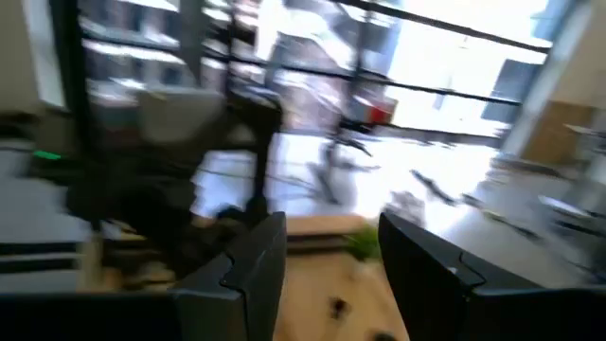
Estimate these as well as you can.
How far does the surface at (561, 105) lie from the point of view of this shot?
4654 millimetres
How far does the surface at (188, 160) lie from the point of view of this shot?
484 millimetres
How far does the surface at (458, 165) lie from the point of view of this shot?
4406 millimetres
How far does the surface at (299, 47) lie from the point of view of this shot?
3750 millimetres
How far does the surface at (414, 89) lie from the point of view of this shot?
4452 millimetres
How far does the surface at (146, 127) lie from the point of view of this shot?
1101 millimetres
